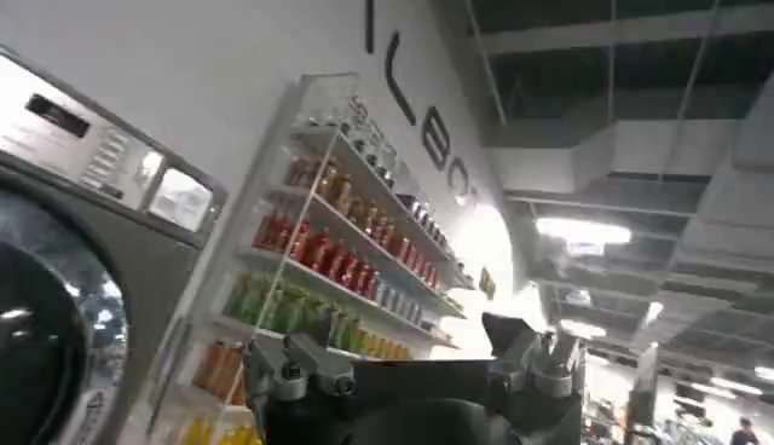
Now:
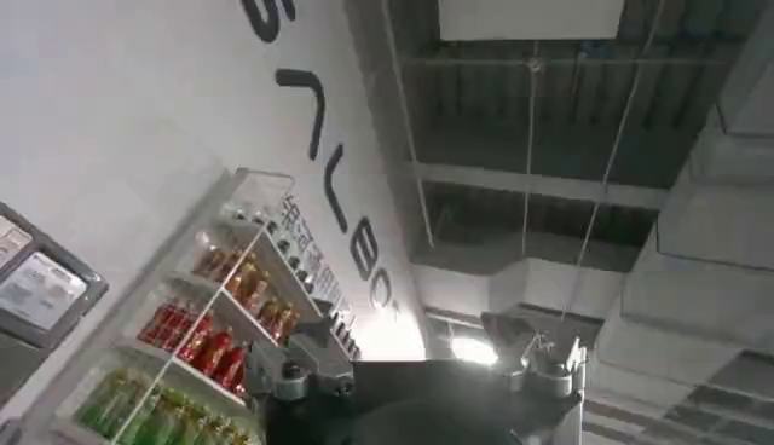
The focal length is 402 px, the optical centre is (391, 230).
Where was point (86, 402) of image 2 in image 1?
[229, 300]
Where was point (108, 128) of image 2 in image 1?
[179, 59]
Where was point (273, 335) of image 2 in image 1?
[365, 231]
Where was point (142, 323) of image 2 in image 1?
[253, 233]
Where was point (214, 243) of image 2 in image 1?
[295, 154]
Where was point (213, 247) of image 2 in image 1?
[295, 157]
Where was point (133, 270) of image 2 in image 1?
[234, 188]
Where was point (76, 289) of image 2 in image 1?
[206, 196]
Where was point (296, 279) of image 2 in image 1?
[377, 177]
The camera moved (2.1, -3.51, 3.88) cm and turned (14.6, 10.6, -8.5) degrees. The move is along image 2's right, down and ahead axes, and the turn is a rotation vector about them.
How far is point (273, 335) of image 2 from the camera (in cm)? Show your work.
Match in image 1: (365, 231)
Lens distortion: small
Without the rotation = (365, 231) rotated by (-14.6, -10.6, 8.5) degrees = (278, 327)
Disparity in y = 327 - 335 = -8 px, too small to triangulate
Depth by eye: about 228.1 cm
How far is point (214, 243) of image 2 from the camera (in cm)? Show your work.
Match in image 1: (295, 154)
Lens distortion: small
Without the rotation = (295, 154) rotated by (-14.6, -10.6, 8.5) degrees = (220, 236)
Disparity in y = 236 - 243 = -7 px, too small to triangulate
Depth by eye: about 194.1 cm
